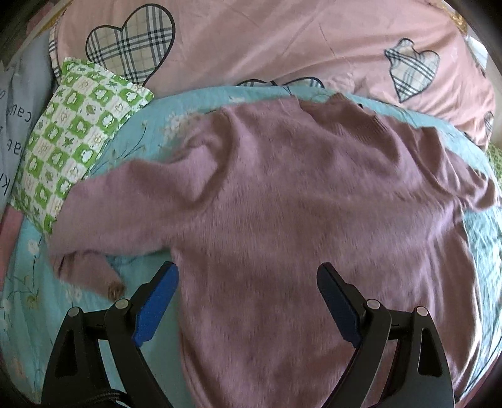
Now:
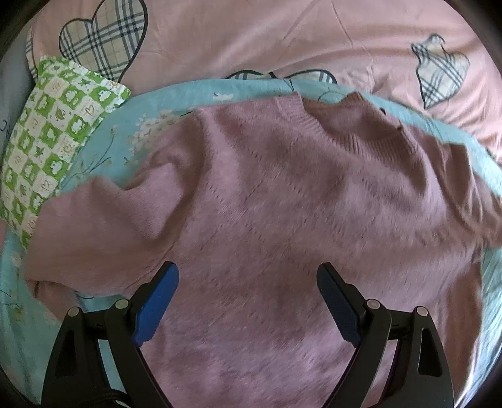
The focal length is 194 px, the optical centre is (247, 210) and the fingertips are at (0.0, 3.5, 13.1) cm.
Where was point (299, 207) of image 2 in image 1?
[303, 172]
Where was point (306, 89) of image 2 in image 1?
[300, 93]
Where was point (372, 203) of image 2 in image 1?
[356, 169]
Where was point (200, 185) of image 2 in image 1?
[231, 158]
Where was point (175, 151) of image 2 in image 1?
[208, 136]
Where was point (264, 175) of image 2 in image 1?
[276, 151]
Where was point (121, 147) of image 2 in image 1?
[154, 137]
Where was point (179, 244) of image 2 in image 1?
[217, 199]
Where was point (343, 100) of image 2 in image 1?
[329, 100]
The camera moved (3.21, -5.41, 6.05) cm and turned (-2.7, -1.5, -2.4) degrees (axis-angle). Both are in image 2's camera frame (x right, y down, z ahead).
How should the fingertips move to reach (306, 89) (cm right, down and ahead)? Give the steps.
Match in image 1: (300, 93)
Lens distortion: too large to triangulate
Estimated depth ≈ 23.5 cm
Right of the camera ≈ 8.6 cm
Down from the camera ≈ -17.6 cm
From the fingertips = (right, down, depth) - fingertips = (8.6, -17.6, 23.5) - (0.0, 3.5, 13.1) = (8.6, -21.1, 10.4) cm
Between the fingers? no
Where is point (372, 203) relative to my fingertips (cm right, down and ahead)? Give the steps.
Match in image 1: (356, 169)
Lens distortion: too large to triangulate
Estimated depth ≈ 16.2 cm
Right of the camera ≈ 12.2 cm
Down from the camera ≈ -0.6 cm
From the fingertips = (right, down, depth) - fingertips = (12.2, -0.6, 16.2) - (0.0, 3.5, 13.1) = (12.2, -4.1, 3.1) cm
Between the fingers? no
